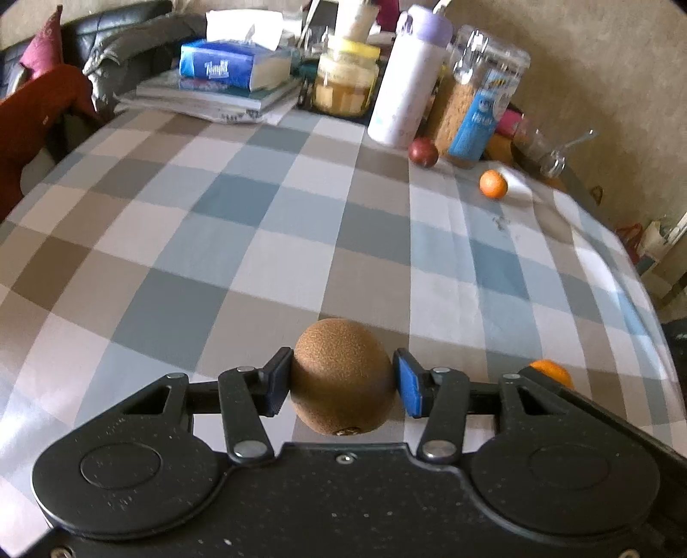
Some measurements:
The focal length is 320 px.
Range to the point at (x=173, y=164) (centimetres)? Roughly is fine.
around 27 centimetres
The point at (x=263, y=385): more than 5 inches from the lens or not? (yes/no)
no
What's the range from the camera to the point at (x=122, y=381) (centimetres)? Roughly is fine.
around 15 centimetres
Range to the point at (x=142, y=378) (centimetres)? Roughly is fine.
around 15 centimetres
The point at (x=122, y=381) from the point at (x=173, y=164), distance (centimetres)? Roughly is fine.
around 22 centimetres
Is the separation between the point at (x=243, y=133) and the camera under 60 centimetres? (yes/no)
yes
